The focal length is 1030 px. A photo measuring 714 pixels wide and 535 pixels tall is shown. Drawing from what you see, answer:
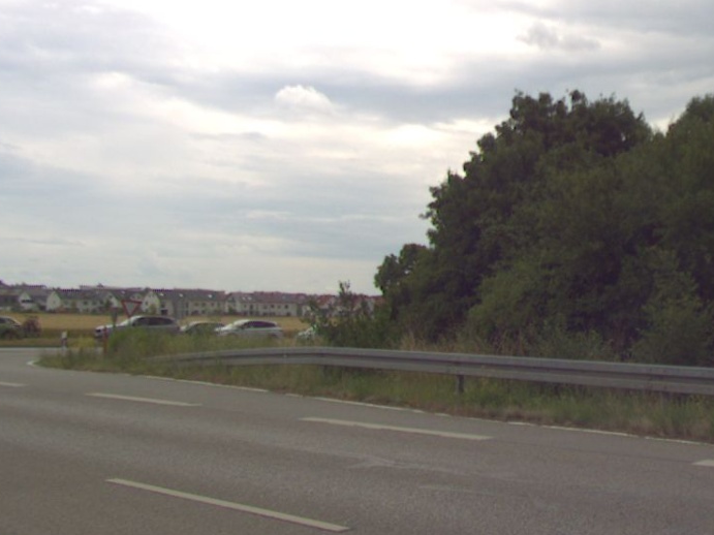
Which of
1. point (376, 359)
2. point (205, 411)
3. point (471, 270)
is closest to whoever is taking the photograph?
point (205, 411)

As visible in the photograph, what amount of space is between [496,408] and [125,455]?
509 centimetres

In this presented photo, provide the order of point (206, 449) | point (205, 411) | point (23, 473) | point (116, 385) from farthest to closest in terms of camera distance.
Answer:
point (116, 385)
point (205, 411)
point (206, 449)
point (23, 473)

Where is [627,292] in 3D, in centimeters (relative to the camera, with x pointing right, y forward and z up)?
(537, 1989, -49)

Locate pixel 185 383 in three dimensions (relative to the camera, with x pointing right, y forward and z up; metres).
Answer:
(-3.35, 21.41, -2.28)

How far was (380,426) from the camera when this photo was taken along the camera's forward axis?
13.0m

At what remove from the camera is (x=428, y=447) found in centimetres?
1062

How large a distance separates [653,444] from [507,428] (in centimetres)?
235

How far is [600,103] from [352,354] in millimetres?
21721

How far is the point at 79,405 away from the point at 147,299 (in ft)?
86.3

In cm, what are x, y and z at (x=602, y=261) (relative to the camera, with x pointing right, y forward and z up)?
(501, 2048, 12)

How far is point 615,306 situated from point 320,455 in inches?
440

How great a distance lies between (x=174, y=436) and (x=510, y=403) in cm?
477

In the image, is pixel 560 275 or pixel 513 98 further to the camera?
pixel 513 98

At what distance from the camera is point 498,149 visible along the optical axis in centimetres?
3510

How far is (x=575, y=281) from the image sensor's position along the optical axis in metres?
21.7

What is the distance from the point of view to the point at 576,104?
121 feet

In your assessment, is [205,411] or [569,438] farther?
[205,411]

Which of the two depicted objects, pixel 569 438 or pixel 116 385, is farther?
pixel 116 385

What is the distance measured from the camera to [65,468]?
10.0 meters

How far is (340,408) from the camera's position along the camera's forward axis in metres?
15.4

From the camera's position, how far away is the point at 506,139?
3629 cm

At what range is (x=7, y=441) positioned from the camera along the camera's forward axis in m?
12.4
